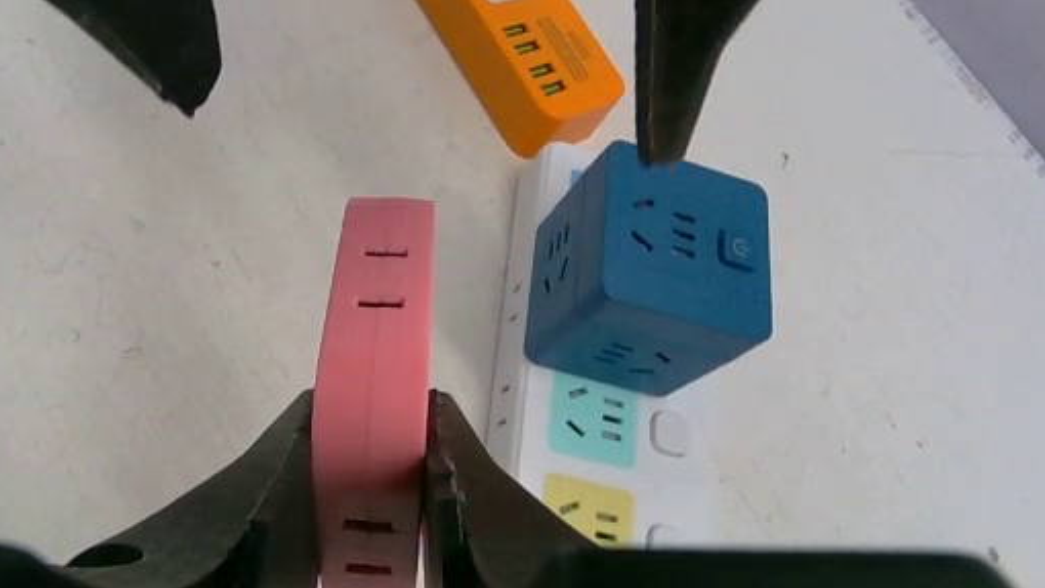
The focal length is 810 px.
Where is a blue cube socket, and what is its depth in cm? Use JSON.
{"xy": [650, 273], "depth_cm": 24.2}
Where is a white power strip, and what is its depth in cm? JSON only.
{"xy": [615, 457], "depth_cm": 28.3}
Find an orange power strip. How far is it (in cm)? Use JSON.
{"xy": [541, 74], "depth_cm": 34.2}
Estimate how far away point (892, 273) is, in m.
0.40
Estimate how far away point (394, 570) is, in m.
0.13
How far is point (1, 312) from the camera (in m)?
0.27
